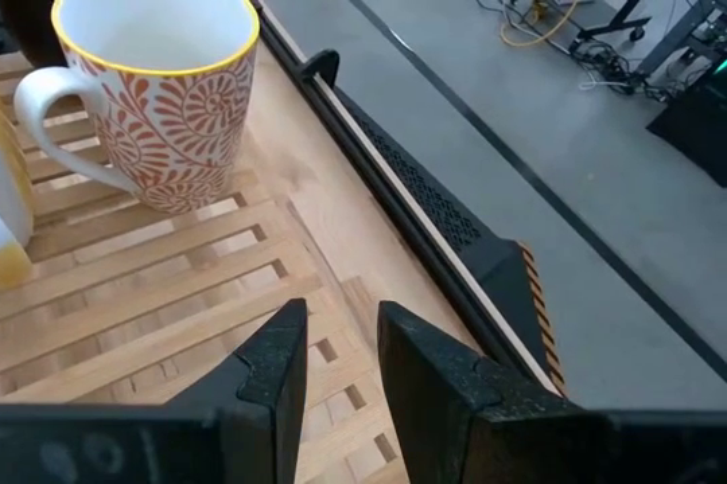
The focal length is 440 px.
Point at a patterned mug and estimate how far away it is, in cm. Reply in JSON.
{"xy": [160, 54], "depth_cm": 22.5}
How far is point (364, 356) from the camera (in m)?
0.231
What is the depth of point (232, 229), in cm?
26.1
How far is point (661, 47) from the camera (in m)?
2.377
